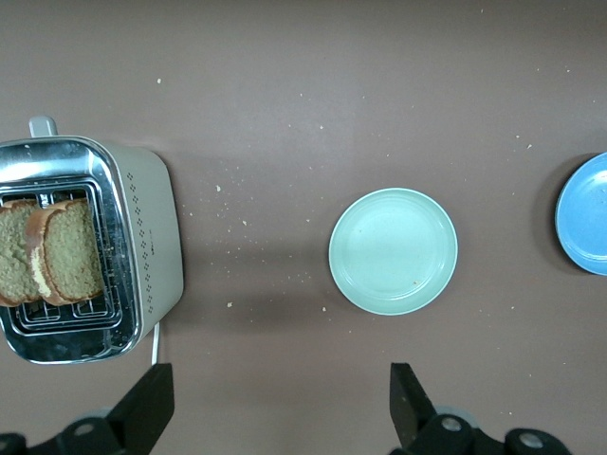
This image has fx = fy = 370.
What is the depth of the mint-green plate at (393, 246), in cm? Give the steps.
True span: about 19.9 cm
Edge pixels: (347, 297), (439, 205)
Apparent span = sqrt((439 - 347)^2 + (297 - 205)^2) = 130 px
Distance from the camera = focal length * true span / apparent span = 370 * 19.9 / 130 = 56.6 cm
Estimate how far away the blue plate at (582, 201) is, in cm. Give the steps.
True span: about 15.5 cm
Edge pixels: (581, 167), (581, 266)
Apparent span = 266 - 167 = 99 px
Distance from the camera = focal length * true span / apparent span = 370 * 15.5 / 99 = 57.9 cm
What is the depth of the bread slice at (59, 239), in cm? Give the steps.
True span: about 10.0 cm
Edge pixels: (53, 205), (71, 303)
Apparent span = sqrt((71 - 53)^2 + (303 - 205)^2) = 100 px
Distance from the camera = focal length * true span / apparent span = 370 * 10.0 / 100 = 37.0 cm
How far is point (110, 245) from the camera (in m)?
0.386
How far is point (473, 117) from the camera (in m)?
0.557
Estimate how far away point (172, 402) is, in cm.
15.1
